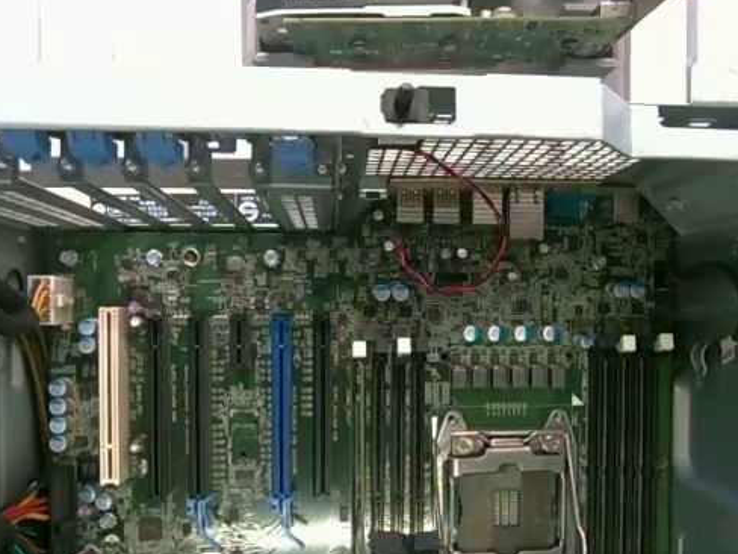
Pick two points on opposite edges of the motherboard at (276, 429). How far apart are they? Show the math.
Real size: about 31.1 cm
Edges: (54, 453), (657, 389)
Size in pixels = sqrt((657 - 54)^2 + (453 - 389)^2) = 606 px
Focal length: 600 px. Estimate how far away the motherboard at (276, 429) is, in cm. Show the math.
Distance = focal length * real size / size in pixels = 600 * 31.1 / 606 = 30.8 cm
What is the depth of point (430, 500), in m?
0.309
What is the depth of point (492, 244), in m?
0.309
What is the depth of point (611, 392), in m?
0.313
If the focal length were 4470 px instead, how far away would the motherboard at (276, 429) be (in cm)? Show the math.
Distance = focal length * real size / size in pixels = 4470 * 31.1 / 606 = 229.4 cm
